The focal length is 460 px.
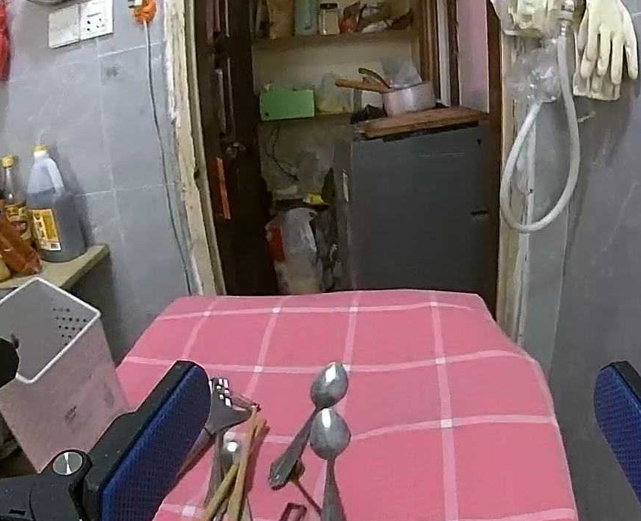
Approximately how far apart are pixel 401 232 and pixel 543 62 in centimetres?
74.0

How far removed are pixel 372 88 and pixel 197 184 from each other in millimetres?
885

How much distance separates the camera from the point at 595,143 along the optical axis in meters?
0.756

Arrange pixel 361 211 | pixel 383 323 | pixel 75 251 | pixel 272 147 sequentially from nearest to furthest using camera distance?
pixel 383 323 → pixel 75 251 → pixel 361 211 → pixel 272 147

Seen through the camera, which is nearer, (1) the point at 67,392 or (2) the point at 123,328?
(1) the point at 67,392

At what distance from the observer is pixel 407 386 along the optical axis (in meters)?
0.443

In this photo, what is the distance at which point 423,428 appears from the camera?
37.5cm

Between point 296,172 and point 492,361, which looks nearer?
point 492,361

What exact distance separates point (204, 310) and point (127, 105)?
1.716 feet

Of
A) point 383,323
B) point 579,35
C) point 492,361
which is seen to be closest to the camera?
point 492,361

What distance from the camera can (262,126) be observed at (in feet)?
6.925

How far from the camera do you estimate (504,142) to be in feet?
3.036

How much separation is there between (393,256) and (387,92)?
0.613m

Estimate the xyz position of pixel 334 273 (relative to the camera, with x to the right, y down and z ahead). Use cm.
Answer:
(6.4, 5.8, 203.9)

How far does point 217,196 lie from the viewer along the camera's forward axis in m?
1.068

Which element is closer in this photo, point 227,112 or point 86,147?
point 86,147

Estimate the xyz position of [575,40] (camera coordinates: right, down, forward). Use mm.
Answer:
(433, -386, 634)

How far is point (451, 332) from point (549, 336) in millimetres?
704

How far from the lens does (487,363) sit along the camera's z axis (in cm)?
44.4

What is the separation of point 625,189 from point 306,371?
64.0 centimetres

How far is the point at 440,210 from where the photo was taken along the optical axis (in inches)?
52.66

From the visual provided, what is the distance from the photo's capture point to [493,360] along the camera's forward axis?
447mm

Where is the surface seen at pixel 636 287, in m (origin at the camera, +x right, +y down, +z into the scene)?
(0.558, 0.056, 0.671)
